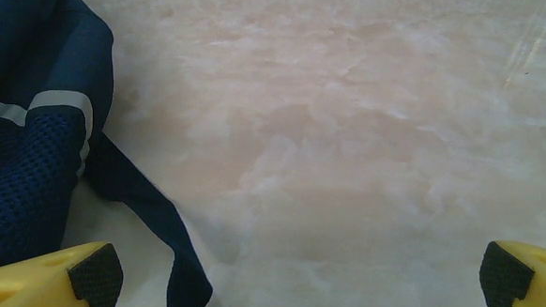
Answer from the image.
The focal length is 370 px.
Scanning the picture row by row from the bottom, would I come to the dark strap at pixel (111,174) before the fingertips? No.
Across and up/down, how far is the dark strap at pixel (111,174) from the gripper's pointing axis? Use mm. 109mm left, then 47mm down.
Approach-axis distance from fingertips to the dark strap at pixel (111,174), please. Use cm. 10.9cm.
